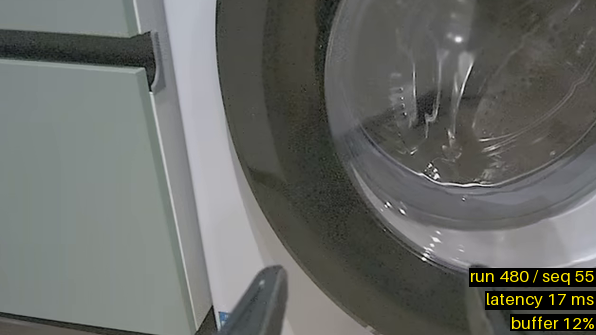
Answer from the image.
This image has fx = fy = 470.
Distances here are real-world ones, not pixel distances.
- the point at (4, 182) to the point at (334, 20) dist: 458 millimeters.
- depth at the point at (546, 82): 417 millimeters.
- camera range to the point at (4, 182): 618 millimeters.
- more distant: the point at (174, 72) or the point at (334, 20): The point at (174, 72).
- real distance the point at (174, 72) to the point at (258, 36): 114 millimeters.
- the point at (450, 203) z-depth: 495 millimeters.
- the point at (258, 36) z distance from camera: 412 millimeters.
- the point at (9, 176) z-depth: 611 millimeters.
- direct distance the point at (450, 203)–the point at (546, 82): 160 millimeters.
